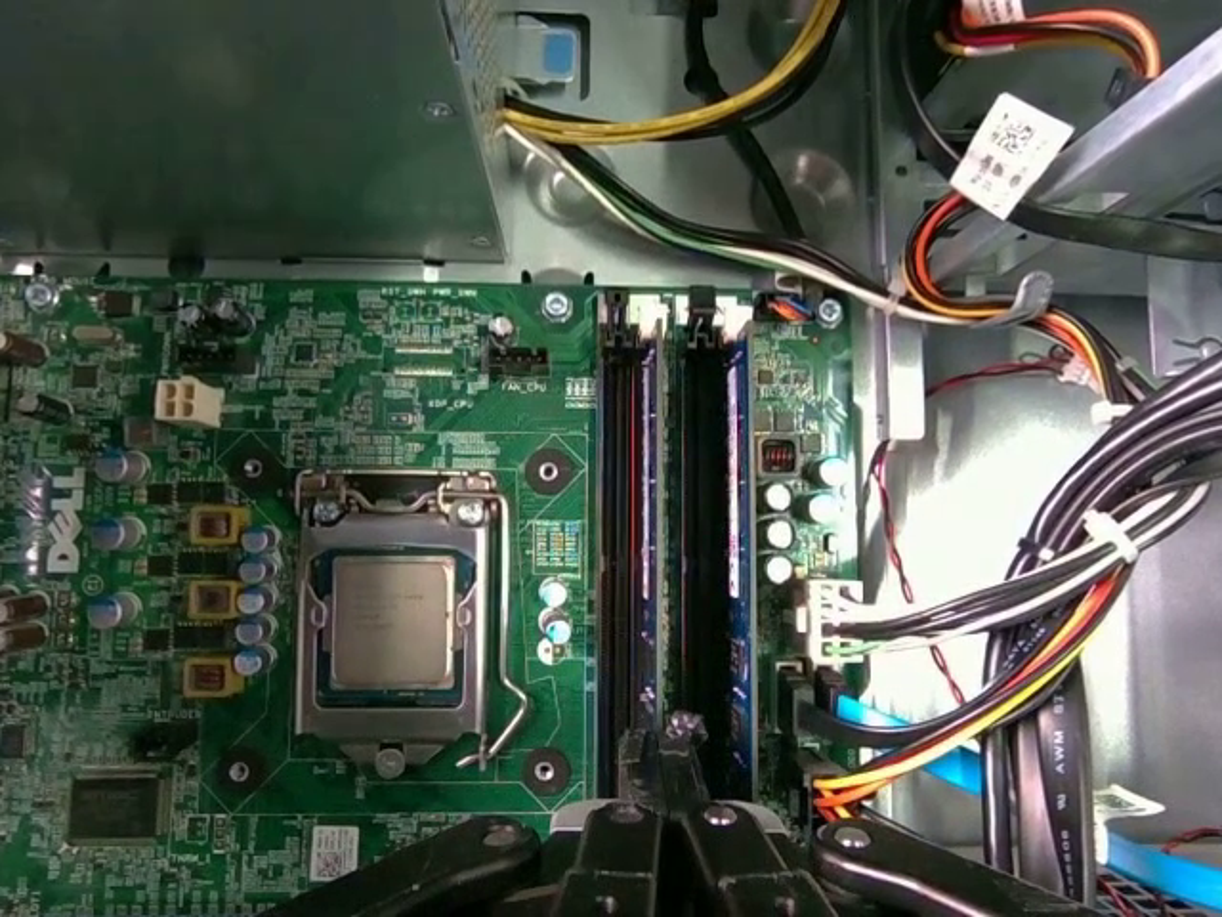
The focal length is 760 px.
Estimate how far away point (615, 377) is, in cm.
19.6
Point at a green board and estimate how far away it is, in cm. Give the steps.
Pixel: (367, 381)
Edges: (50, 598), (589, 598)
Size in pixels = 589 − 50 = 539 px
True size ≈ 13.5 cm
Distance from the camera = focal length × true size / size in pixels = 760 × 13.5 / 539 = 19.0 cm
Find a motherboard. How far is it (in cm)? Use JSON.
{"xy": [363, 554], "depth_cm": 18.7}
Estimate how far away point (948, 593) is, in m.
0.210
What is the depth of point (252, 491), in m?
0.192
